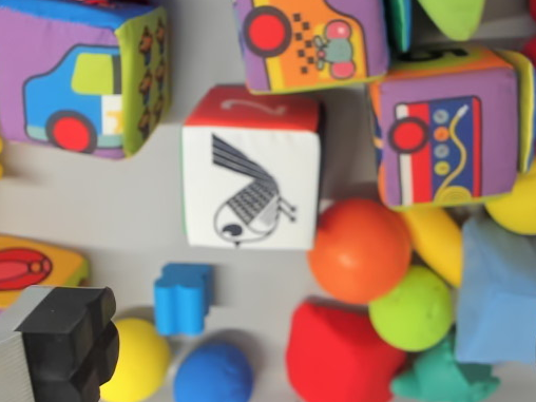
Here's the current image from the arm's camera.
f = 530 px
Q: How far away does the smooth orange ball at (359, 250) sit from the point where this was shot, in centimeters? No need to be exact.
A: I'd estimate 34 centimeters.
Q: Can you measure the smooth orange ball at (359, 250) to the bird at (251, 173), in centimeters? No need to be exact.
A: I get 9 centimeters.
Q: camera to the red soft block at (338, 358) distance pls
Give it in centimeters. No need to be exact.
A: It's roughly 39 centimeters from the lens.
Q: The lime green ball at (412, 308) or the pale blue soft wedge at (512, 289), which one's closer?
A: The pale blue soft wedge is closer.
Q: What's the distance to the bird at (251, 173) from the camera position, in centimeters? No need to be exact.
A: Looks like 31 centimeters.
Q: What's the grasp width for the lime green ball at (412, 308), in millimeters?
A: The lime green ball at (412, 308): about 60 millimeters.
